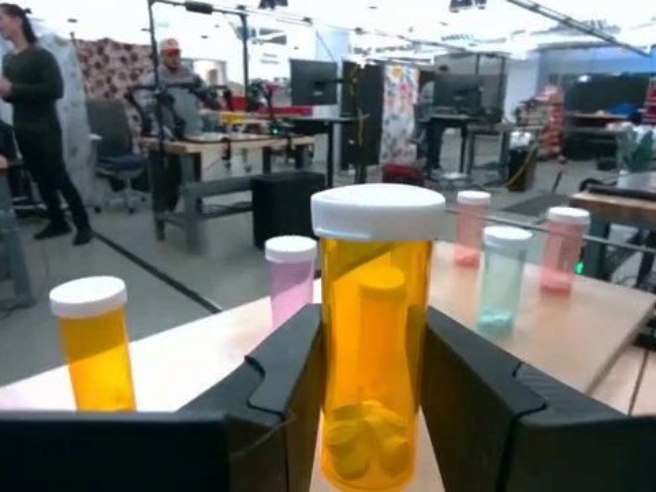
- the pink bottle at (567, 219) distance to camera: 31.5 centimeters
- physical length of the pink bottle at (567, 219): 6.3 centimeters
